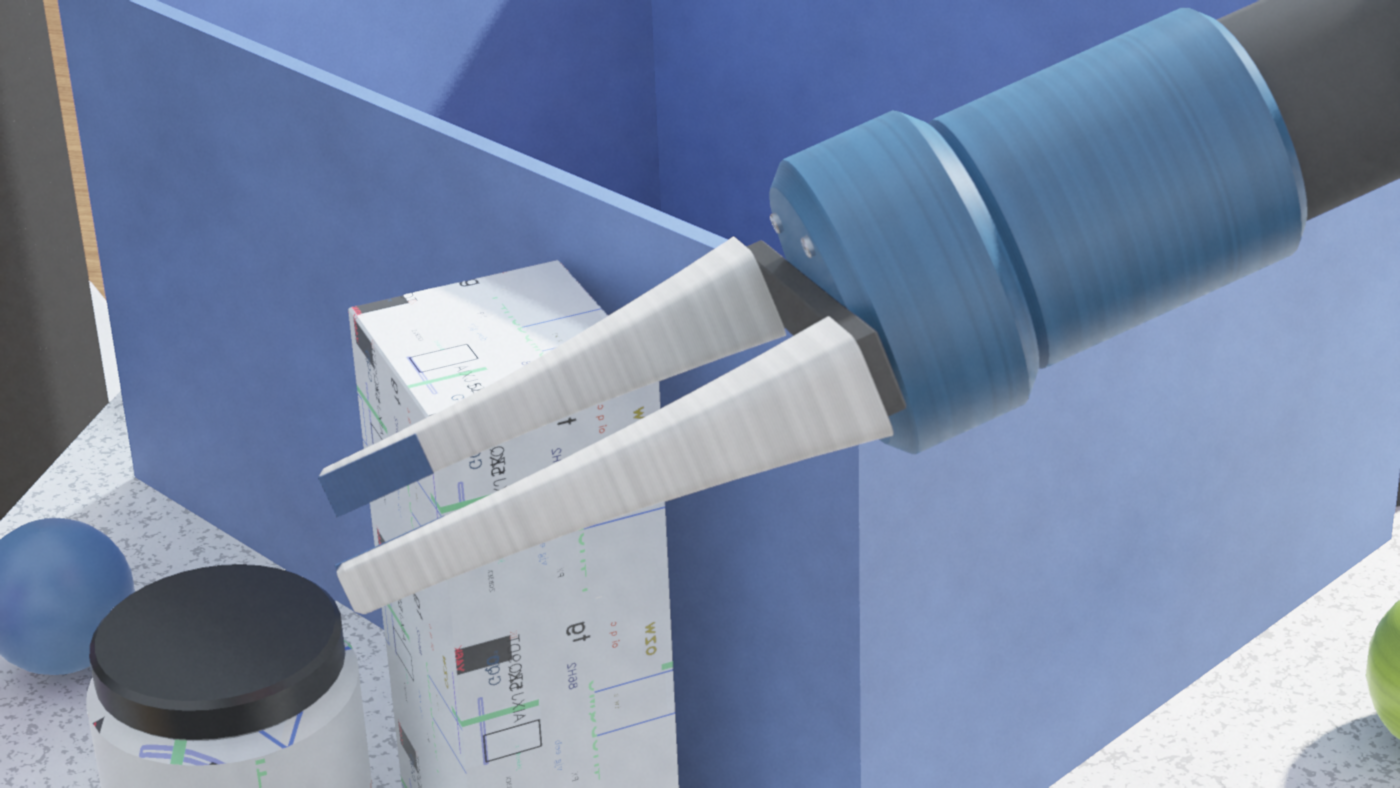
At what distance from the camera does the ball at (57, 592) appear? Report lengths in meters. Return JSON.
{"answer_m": 0.960}

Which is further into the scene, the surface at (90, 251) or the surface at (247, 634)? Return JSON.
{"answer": "surface at (90, 251)"}

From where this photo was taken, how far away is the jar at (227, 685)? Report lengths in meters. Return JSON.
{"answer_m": 0.822}

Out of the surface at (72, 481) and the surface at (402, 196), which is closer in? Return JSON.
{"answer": "surface at (402, 196)"}

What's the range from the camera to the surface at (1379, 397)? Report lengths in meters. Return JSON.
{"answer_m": 0.994}

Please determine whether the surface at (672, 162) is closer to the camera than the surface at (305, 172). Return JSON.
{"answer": false}

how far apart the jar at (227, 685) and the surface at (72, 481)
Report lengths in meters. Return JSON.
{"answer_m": 0.315}

